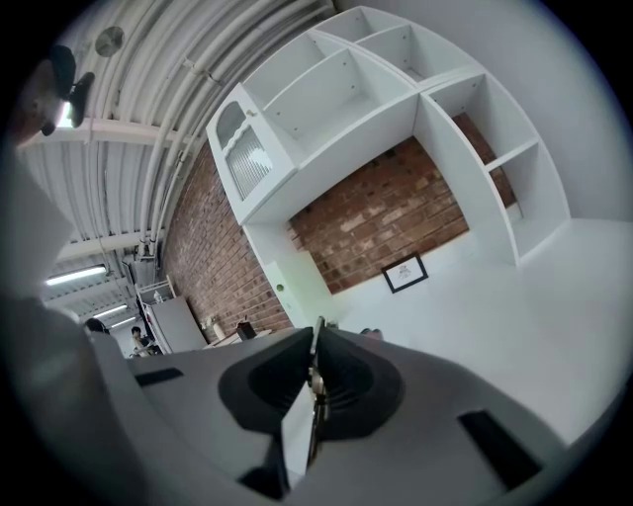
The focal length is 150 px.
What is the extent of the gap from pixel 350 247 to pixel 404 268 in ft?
0.847

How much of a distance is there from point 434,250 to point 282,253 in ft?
2.017

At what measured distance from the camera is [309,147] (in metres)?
0.594

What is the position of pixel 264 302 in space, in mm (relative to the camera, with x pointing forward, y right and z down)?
(1002, -394, 345)

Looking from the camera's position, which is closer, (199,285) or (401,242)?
(401,242)

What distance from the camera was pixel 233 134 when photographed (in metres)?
0.457

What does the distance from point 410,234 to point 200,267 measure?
1.880 meters

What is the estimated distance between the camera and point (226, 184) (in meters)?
0.507

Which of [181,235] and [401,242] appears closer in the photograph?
[401,242]

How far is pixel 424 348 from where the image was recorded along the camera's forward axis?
0.234 metres

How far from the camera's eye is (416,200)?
0.536 meters

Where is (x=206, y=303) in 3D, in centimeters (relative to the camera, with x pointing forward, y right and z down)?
(148.1, -135.7, 58.7)

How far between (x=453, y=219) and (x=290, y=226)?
782 mm

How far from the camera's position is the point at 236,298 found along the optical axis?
1.148m

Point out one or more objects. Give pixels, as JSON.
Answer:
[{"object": "metal clip", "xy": [315, 384]}]

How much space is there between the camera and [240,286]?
1087 mm

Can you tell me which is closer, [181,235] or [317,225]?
[317,225]

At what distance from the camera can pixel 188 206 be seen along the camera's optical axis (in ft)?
4.317
